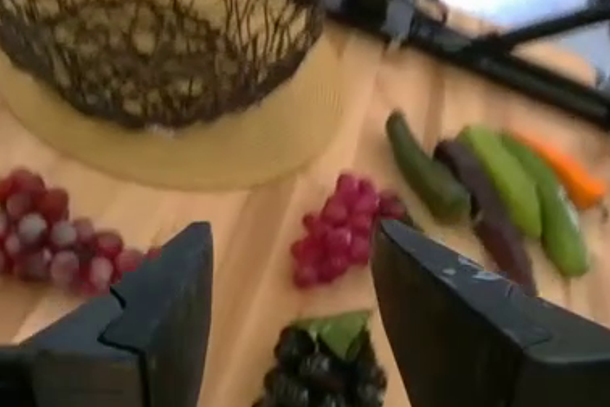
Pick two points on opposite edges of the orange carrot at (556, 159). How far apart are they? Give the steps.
Real size: about 9.3 cm
Edges: (533, 136), (599, 202)
Size in pixels = sqrt((599 - 533)^2 + (202 - 136)^2) = 93 px
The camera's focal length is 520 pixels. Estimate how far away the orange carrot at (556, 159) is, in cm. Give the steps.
Depth = focal length * real size / size in pixels = 520 * 9.3 / 93 = 52.0 cm
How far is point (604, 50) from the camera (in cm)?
246.2
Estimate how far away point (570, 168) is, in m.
0.547
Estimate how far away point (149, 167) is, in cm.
43.6
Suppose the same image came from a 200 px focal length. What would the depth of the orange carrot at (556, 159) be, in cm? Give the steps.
Depth = focal length * real size / size in pixels = 200 * 9.3 / 93 = 20.0 cm
